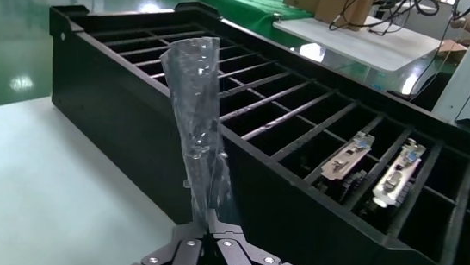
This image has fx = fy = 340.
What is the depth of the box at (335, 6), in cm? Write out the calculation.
Physical span ≈ 26.1 cm
Edges: (318, 3), (368, 13)
Apparent span = √((368 − 318)² + (13 − 3)²) = 51 px
Distance from the camera = focal length × physical span / apparent span = 340 × 26.1 / 51 = 174.0 cm
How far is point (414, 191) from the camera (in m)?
0.34
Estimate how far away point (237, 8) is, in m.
1.71
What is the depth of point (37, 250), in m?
0.34
